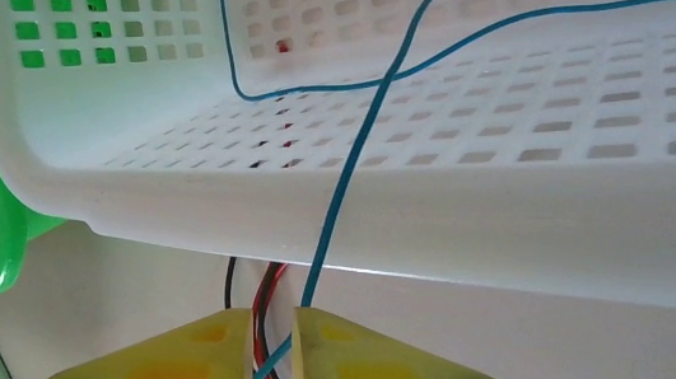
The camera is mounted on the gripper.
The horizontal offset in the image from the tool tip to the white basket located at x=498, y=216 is 3.4 cm right.
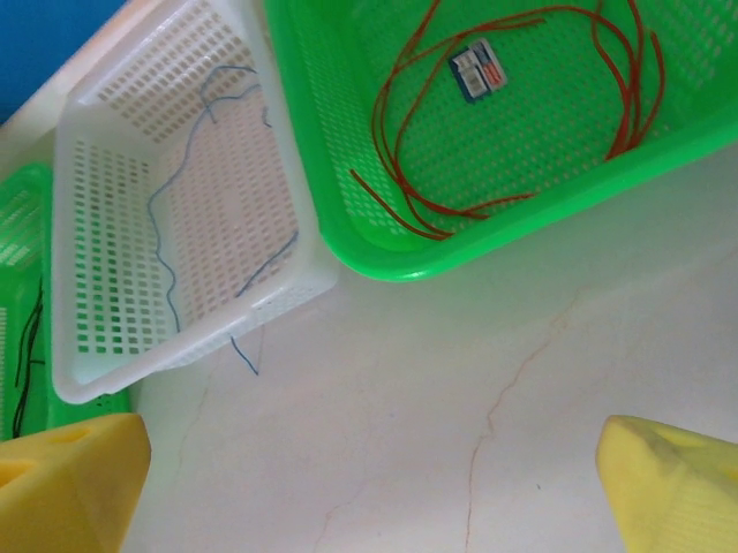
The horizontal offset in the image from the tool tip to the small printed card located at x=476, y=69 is 8.5 cm right.
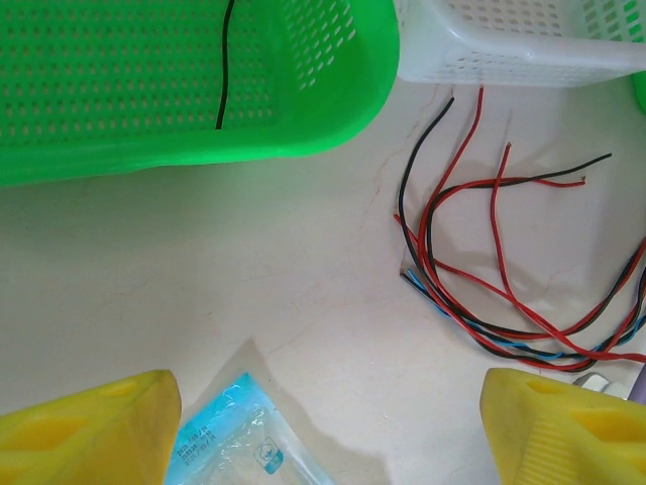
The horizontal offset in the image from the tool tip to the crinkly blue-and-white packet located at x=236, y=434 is 5.4 cm left.
